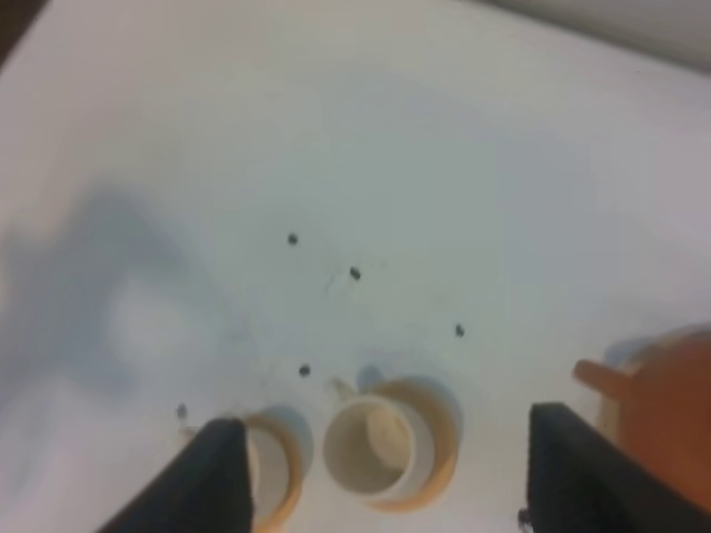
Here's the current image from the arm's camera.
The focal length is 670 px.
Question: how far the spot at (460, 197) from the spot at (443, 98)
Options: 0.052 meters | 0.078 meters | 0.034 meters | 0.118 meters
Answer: 0.078 meters

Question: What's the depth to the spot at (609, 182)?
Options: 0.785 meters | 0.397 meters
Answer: 0.397 meters

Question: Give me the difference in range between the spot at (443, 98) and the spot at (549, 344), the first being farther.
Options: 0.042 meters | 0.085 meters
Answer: 0.085 meters

